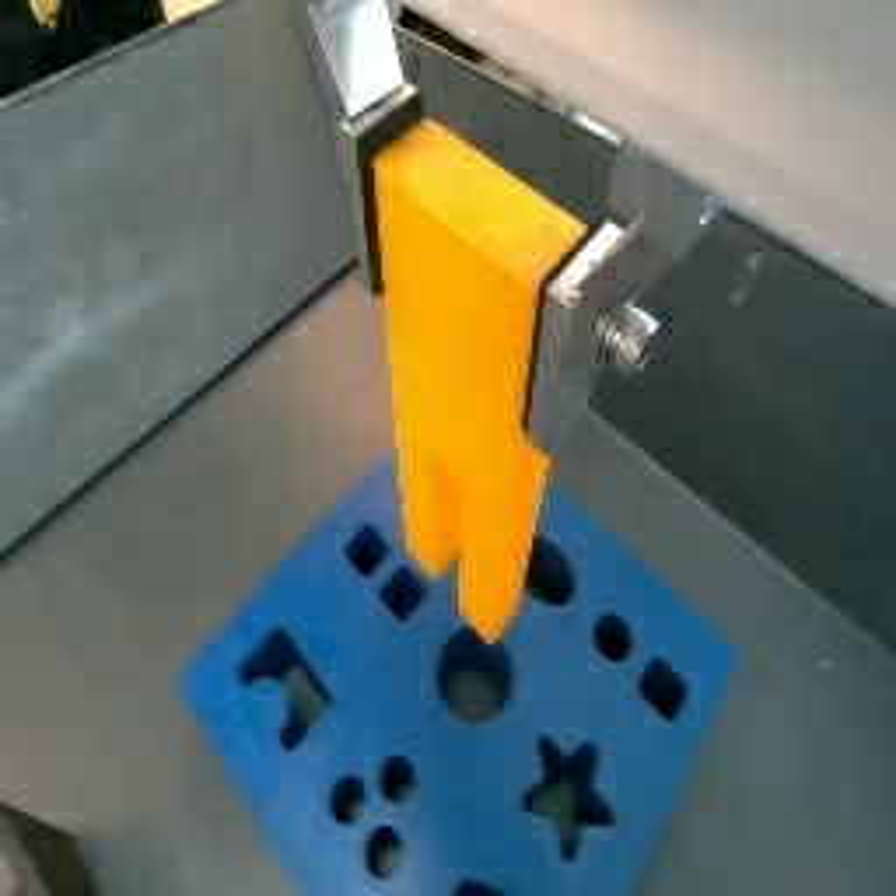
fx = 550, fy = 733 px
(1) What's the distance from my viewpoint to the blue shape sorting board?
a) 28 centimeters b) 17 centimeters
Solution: a)
